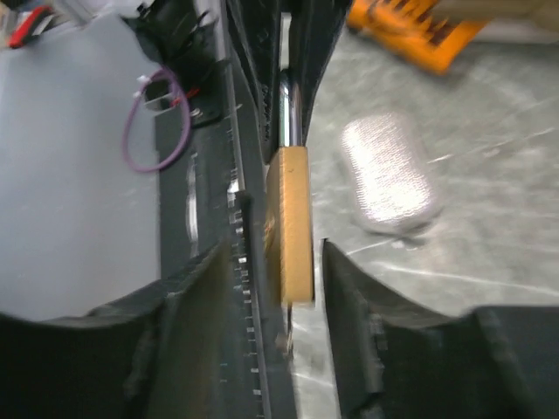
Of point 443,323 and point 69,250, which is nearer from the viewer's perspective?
point 443,323

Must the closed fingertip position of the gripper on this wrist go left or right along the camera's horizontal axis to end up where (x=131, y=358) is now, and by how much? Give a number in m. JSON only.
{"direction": "left", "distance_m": 0.021}

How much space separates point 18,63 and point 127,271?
0.597m

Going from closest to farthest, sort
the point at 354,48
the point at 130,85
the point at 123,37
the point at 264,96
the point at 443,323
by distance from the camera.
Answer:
the point at 443,323, the point at 264,96, the point at 354,48, the point at 130,85, the point at 123,37

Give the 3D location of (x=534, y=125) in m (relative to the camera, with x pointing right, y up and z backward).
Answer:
(0.267, 0.088, -0.364)

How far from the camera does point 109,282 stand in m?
0.453

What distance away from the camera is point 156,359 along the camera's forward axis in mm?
70

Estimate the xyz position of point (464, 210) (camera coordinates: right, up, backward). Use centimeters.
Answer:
(18.5, -0.3, -35.5)

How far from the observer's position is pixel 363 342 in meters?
0.067

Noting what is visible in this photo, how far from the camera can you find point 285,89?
0.140 meters

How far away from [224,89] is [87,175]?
0.839 feet

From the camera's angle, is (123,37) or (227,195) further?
(123,37)

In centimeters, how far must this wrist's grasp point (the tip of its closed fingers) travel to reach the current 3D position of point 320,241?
24.6

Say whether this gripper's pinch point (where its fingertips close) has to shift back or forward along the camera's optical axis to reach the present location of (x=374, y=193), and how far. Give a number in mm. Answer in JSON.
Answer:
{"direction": "forward", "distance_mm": 225}

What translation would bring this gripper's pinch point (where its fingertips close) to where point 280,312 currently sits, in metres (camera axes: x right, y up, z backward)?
(0.000, -0.097, -0.229)

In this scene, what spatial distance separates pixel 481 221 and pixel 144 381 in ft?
1.186

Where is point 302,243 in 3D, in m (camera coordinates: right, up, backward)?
(0.005, -0.011, -0.104)

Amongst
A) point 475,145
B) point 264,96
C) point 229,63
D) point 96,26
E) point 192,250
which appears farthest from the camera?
point 96,26

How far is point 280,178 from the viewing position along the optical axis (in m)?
0.109

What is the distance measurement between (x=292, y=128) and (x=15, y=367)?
10.2 centimetres

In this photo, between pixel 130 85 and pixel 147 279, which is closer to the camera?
pixel 147 279

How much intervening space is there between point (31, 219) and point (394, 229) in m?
0.551

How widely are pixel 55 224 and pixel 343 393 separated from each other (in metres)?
0.566

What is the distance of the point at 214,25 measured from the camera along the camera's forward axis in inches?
22.58

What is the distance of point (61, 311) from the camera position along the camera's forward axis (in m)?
0.460

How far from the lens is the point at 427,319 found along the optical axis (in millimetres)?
65

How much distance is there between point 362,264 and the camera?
0.367 m
